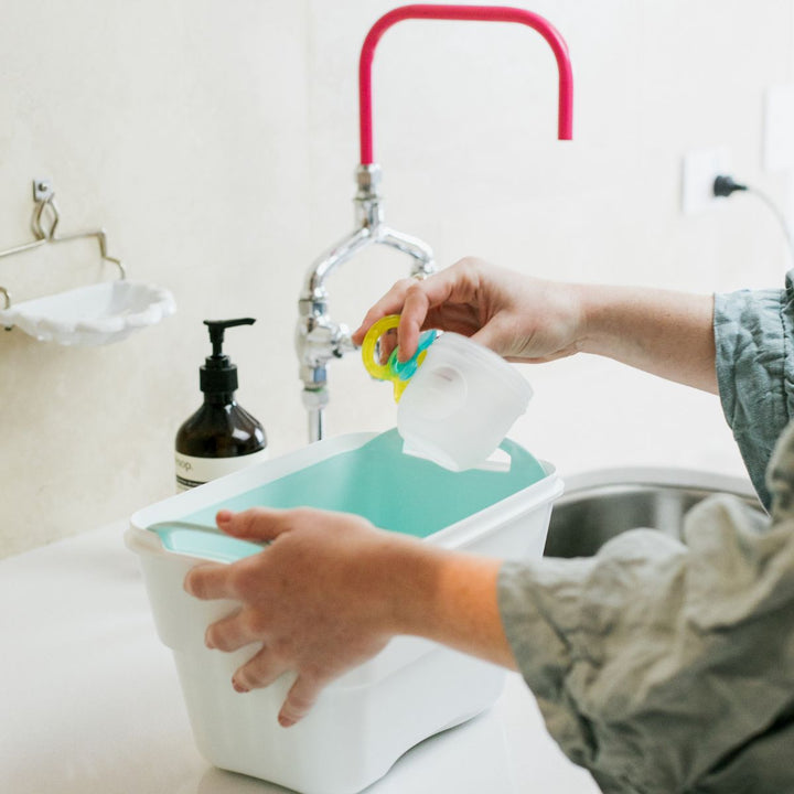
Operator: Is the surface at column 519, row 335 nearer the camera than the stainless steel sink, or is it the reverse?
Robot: surface at column 519, row 335
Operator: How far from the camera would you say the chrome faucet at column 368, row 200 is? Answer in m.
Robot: 1.49
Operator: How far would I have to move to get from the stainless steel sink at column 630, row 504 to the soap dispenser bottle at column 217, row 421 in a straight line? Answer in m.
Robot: 0.54
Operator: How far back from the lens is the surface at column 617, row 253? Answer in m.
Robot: 2.05
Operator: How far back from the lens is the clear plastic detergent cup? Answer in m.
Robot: 1.18
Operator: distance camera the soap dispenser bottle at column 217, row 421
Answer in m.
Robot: 1.39
